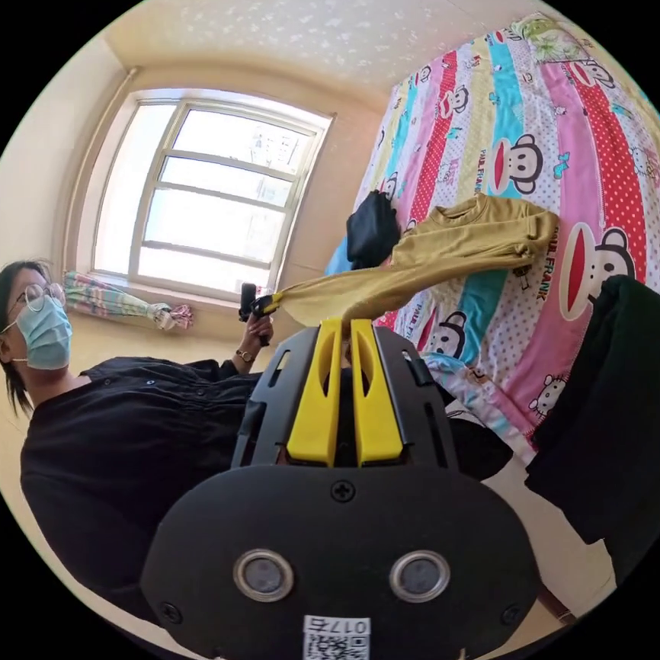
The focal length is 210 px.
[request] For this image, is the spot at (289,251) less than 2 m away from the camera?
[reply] Yes
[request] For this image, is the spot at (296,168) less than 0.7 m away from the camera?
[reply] No
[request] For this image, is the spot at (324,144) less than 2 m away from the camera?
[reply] Yes
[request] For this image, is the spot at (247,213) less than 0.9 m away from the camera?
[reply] No
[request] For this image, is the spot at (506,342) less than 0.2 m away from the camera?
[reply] No
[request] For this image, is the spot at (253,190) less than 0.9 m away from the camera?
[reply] No
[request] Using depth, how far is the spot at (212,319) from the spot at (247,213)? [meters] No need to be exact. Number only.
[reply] 0.9
